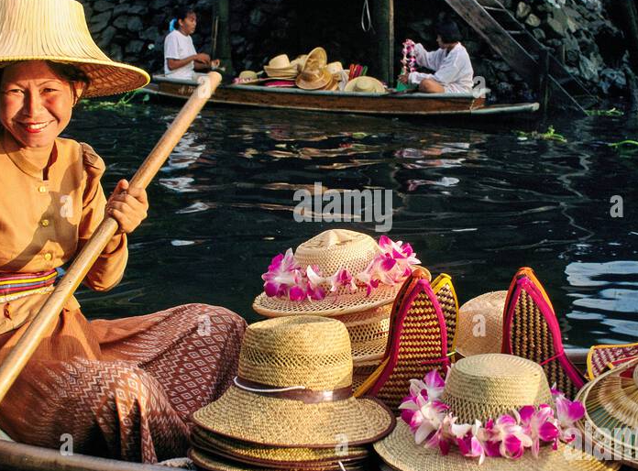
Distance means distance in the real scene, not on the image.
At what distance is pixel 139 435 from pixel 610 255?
14.5ft

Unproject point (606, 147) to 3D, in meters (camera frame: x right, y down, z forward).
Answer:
(3.30, -1.01, 10.86)

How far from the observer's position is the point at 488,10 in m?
14.2

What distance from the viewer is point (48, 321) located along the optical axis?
270cm

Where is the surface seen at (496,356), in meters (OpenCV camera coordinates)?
(0.51, 0.35, 2.72)

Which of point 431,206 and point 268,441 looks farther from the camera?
point 431,206

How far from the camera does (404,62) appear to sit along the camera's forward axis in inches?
515

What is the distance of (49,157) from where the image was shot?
2989 millimetres

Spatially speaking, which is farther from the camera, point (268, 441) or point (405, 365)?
point (405, 365)

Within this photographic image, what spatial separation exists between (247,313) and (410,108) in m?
7.12

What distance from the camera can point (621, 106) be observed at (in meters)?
14.6

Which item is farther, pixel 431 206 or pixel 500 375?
pixel 431 206

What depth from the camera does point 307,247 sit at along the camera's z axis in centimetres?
371

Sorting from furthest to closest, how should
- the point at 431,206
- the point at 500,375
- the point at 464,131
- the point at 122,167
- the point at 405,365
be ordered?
the point at 464,131 → the point at 122,167 → the point at 431,206 → the point at 405,365 → the point at 500,375

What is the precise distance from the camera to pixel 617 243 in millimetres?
6784

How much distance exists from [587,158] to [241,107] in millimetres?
4946

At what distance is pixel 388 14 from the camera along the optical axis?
12841 mm

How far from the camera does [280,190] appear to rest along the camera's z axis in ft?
28.3

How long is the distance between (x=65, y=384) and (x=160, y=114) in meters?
11.1

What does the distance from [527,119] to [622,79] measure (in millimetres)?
4741

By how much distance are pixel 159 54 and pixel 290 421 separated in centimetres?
1497

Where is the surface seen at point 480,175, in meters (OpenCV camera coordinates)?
(1.57, -0.58, 9.18)

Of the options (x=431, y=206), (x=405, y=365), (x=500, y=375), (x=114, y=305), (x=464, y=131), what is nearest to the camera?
(x=500, y=375)
